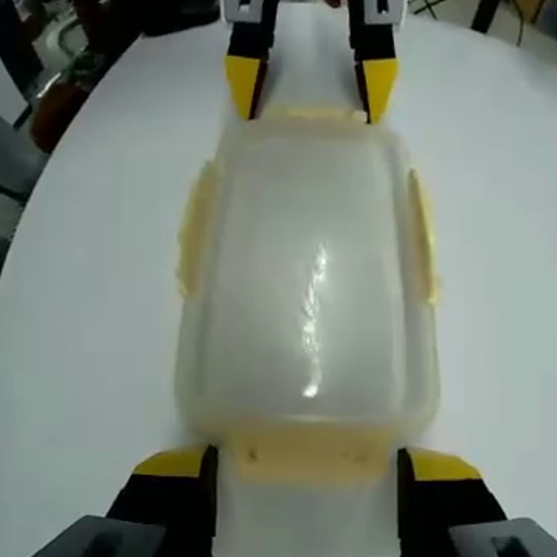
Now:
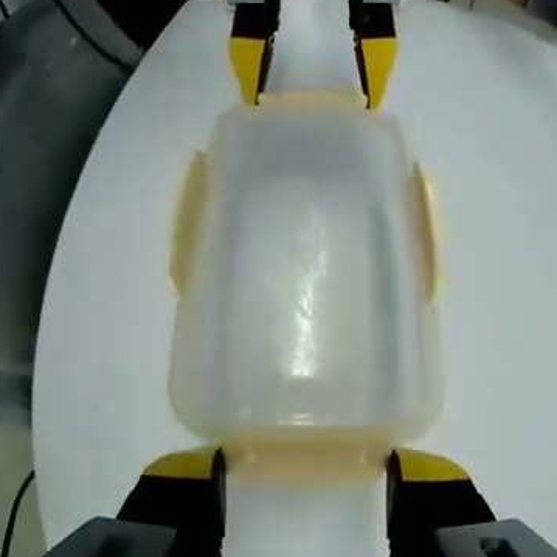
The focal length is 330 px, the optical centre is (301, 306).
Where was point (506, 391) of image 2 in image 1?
out of view
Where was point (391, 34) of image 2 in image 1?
moved
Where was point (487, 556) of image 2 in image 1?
on the gripper
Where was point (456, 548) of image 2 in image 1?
on the gripper
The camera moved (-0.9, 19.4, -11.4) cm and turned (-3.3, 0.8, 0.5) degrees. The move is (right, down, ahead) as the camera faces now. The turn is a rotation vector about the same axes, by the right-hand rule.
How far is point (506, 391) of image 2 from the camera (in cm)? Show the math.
Match in image 1: out of view, so can't triangulate
Estimated depth ≈ 18.7 cm
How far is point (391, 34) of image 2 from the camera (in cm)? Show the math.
Match in image 1: it moved, so can't triangulate
Estimated depth ≈ 12.7 cm
